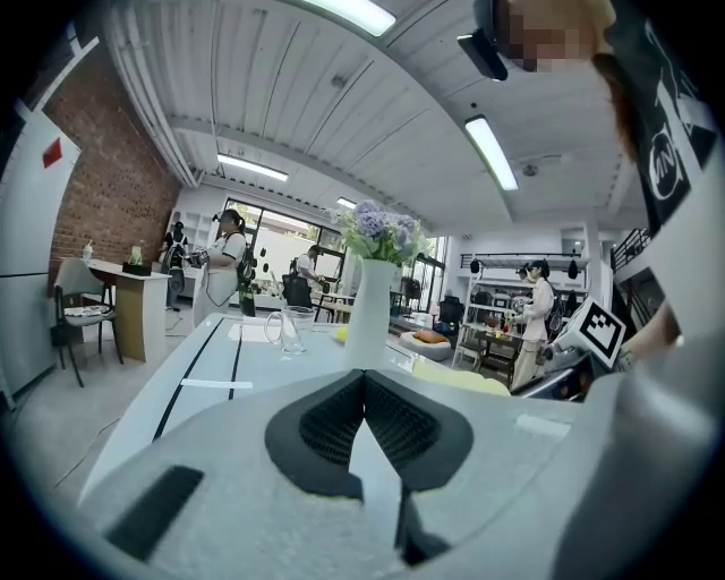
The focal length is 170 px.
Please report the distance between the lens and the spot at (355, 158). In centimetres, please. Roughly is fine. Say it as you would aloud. Two hundred thirty centimetres.
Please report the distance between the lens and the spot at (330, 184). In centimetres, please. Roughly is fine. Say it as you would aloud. Three hundred fifteen centimetres.
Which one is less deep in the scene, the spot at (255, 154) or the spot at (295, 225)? The spot at (255, 154).
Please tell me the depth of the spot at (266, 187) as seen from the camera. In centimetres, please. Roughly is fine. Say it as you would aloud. Three hundred forty-two centimetres.
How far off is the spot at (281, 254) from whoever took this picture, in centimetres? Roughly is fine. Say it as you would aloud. Four hundred twenty-five centimetres.
